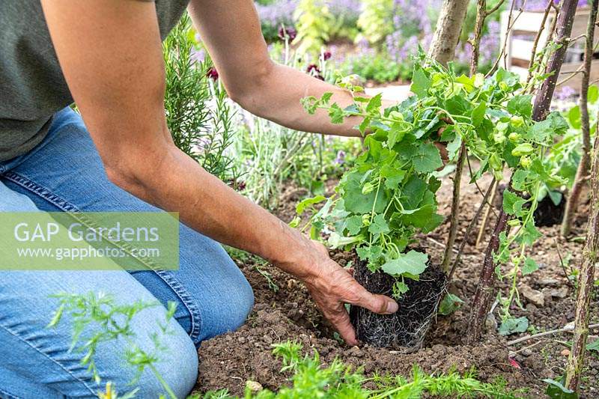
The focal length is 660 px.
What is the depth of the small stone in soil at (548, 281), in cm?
220.5
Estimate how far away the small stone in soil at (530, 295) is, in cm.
208.2
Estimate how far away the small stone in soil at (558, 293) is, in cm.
211.3
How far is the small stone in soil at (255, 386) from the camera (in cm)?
144.6
